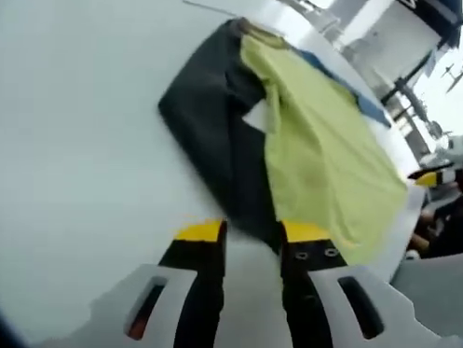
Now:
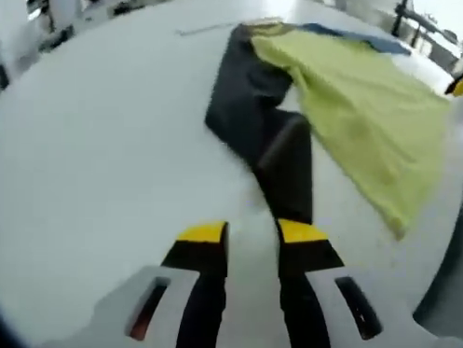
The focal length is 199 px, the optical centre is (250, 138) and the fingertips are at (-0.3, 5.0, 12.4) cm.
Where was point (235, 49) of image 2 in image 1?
[221, 38]
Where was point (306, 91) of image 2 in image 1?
[277, 114]
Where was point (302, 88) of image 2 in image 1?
[273, 108]
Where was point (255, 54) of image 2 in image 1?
[239, 52]
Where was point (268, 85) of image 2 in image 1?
[241, 89]
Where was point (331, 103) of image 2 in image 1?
[298, 136]
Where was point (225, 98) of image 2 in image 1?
[193, 82]
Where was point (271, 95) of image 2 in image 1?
[243, 101]
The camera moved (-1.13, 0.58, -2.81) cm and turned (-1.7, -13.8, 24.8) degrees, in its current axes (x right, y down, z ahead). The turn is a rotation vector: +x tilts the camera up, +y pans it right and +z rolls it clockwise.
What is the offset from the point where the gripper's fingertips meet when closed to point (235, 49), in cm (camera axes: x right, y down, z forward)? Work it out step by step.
Same point in image 1: (221, 38)
Lens distortion: too large to triangulate
Depth by eye ≈ 29.1 cm
Right of the camera ≈ -2.4 cm
Down from the camera ≈ -13.9 cm
From the fingertips = (right, down, depth) - fingertips = (-2.4, -13.9, 29.1) - (-0.3, 5.0, 12.4) = (-2.1, -18.9, 16.7) cm
Between the fingers? no
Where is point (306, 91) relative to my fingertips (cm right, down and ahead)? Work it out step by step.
Same point in image 1: (277, 114)
Lens distortion: small
Corrected for the turn = (277, 114) rotated by (1.7, 13.8, -24.8) degrees = (312, 86)
Parallax in x = 312 - 306 = 6 px, too small to triangulate
Depth by eye ≈ 22.6 cm
Right of the camera ≈ 6.8 cm
Down from the camera ≈ -5.6 cm
From the fingertips = (right, down, depth) - fingertips = (6.8, -5.6, 22.6) - (-0.3, 5.0, 12.4) = (7.1, -10.6, 10.2) cm
Between the fingers? no
